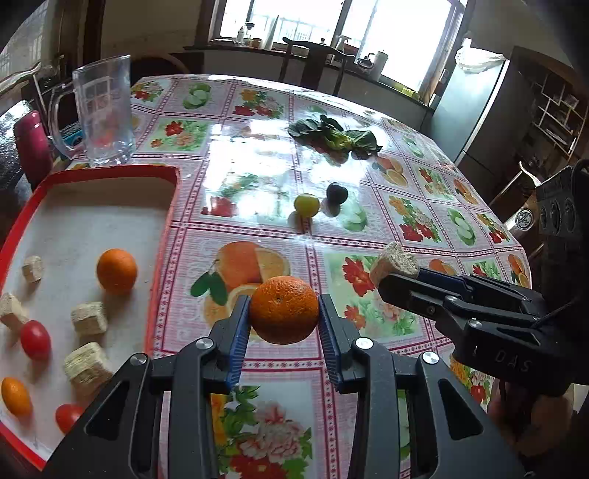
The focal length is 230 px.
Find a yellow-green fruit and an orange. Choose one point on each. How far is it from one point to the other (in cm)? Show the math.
Yellow-green fruit: at (305, 203), depth ≈ 23.3 cm
Orange: at (285, 305), depth ≈ 10.2 cm
Offset across the image ≈ 7.3 cm
Depth offset = 23.3 − 10.2 = 13.1 cm
Total distance = √(offset across the image² + depth offset²) = √(7.3² + 13.1²) = 15.0 cm
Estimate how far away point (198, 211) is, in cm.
21.9
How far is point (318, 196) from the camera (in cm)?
27.7
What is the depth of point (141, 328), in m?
0.13
